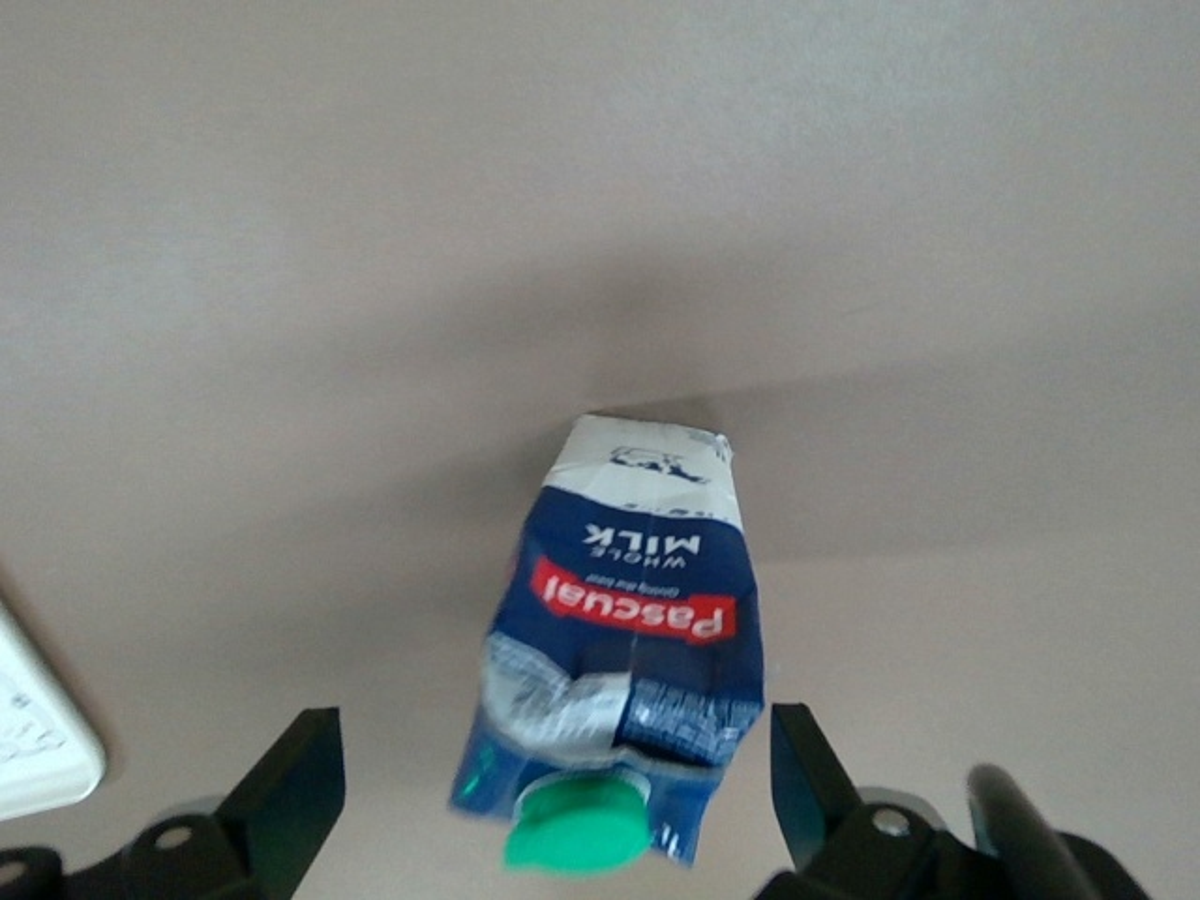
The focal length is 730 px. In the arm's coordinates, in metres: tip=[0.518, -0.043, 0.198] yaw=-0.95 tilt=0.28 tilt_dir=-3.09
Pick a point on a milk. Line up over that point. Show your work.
Milk: pixel (638, 582)
Going straight down, the gripper lands at: (557, 715)
Error right in the image ~ 0.014 m
Error up in the image ~ 0.010 m
Image right, in the arm's axes = (cos(yaw), sin(yaw)) = (cos(-0.95), sin(-0.95)) = (0.582, -0.813)
Image up, in the arm's axes = (-sin(yaw), cos(yaw)) = (0.813, 0.582)
Move = error right * image right + error up * image up = 0.014 * (0.582, -0.813) + 0.010 * (0.813, 0.582) = (0.016, -0.006) m
Target = tip + move = (0.518, -0.043) + (0.016, -0.006) = (0.534, -0.049) m
Length of the move = sqrt(0.016**2 + (-0.006)**2) = 0.017 m
Lined up before the move (within 0.02 m)? 0.017 < 0.02, so yes
